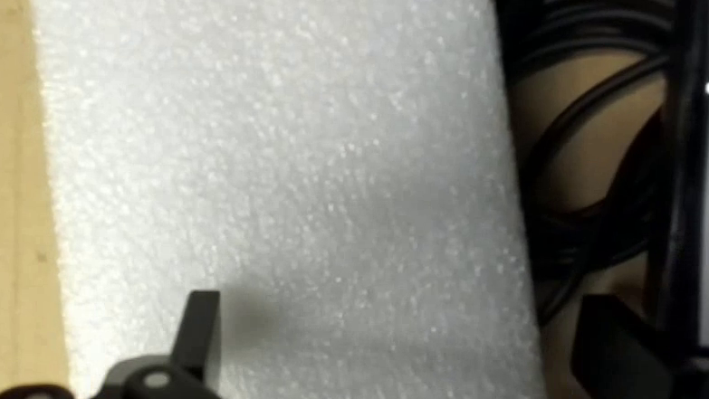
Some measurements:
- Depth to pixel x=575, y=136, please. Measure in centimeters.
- Roughly 19.5cm from the viewpoint.
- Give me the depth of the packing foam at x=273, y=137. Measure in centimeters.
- The packing foam at x=273, y=137 sits about 16.0cm away.
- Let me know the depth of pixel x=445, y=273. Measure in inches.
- Estimated at 6.1in.
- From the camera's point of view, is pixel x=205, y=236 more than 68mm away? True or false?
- true
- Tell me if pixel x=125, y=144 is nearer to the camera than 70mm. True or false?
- false
